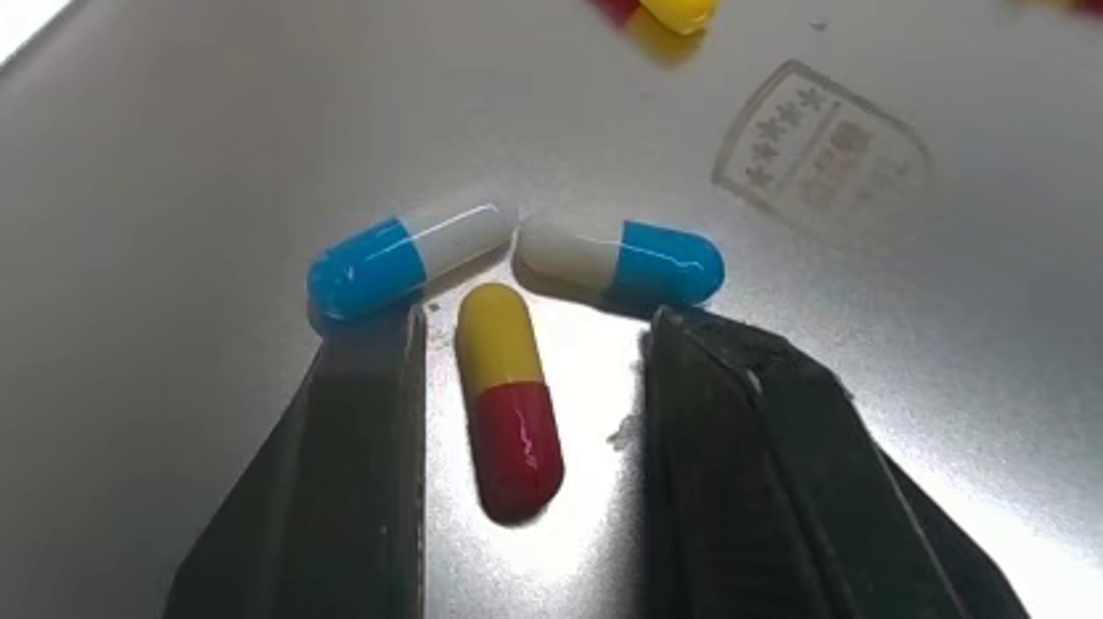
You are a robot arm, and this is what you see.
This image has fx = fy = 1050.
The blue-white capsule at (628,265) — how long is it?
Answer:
Estimated 2.1 cm.
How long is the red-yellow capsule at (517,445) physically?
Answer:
Around 2.3 cm long.
